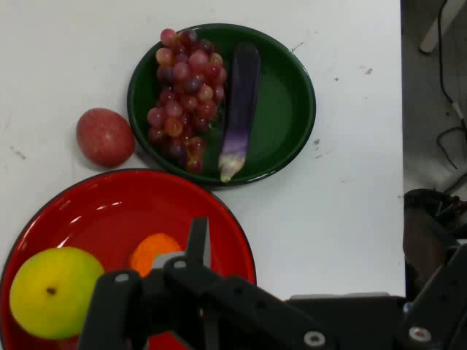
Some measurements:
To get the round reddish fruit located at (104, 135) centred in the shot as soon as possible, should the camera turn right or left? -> left
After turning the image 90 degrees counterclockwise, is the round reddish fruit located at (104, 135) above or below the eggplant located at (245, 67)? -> below
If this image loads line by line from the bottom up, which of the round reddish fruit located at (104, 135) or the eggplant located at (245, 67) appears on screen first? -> the round reddish fruit
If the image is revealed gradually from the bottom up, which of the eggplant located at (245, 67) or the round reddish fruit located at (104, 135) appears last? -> the eggplant
